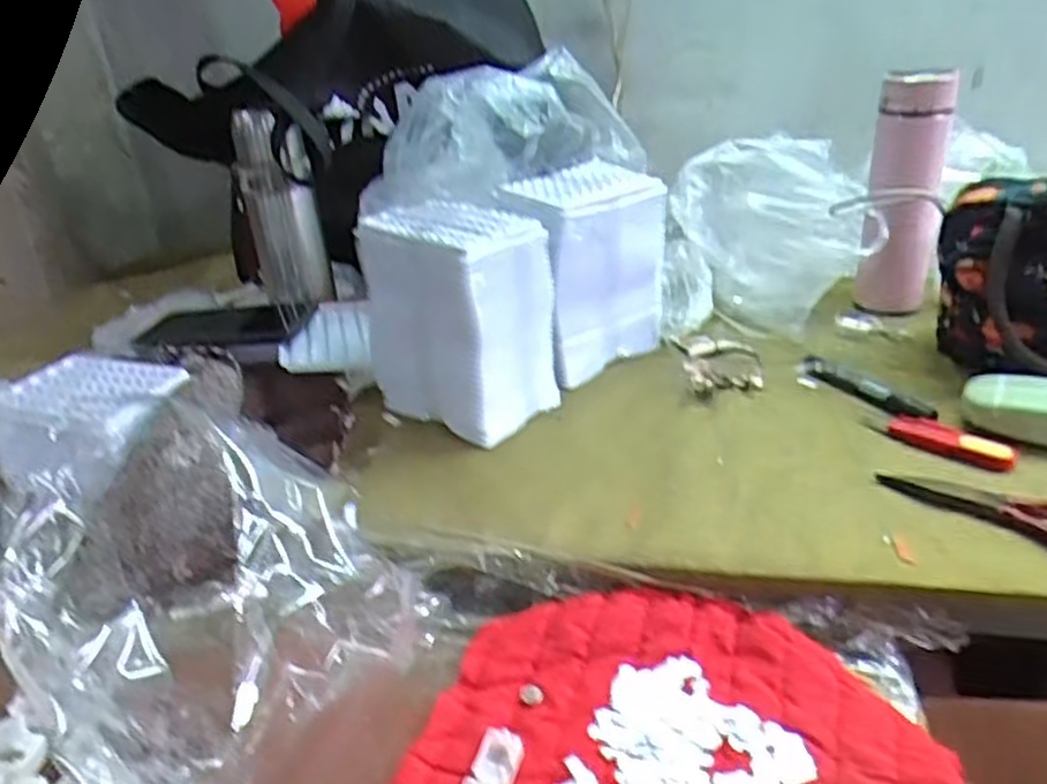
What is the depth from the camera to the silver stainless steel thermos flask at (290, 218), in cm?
81.0
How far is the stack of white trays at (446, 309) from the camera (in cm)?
67.3
